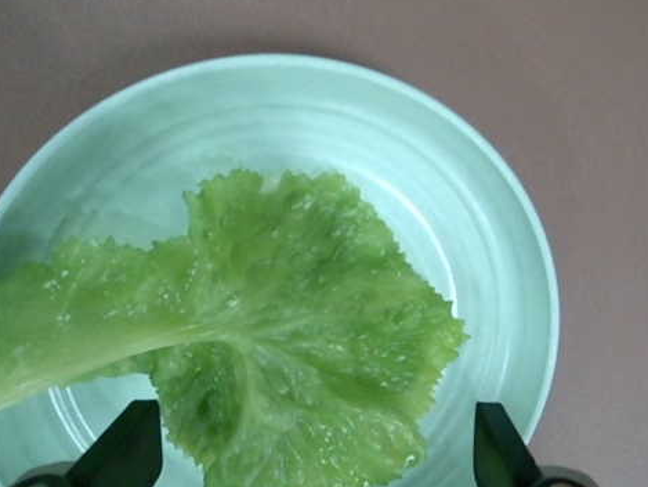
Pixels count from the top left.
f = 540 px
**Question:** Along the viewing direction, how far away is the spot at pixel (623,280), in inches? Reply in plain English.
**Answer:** Looking through the camera, the spot at pixel (623,280) is about 8.9 inches away.

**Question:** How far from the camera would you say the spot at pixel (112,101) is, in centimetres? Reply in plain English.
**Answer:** From the viewpoint of this photo, the spot at pixel (112,101) is 15.2 centimetres away.

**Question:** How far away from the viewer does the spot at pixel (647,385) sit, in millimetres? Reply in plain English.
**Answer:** The spot at pixel (647,385) is at a depth of 239 millimetres.

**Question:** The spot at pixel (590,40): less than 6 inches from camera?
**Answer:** no

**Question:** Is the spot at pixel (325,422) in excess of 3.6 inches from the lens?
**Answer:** yes

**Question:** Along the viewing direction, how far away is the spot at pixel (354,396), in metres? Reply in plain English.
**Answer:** Looking through the camera, the spot at pixel (354,396) is about 0.195 metres away.

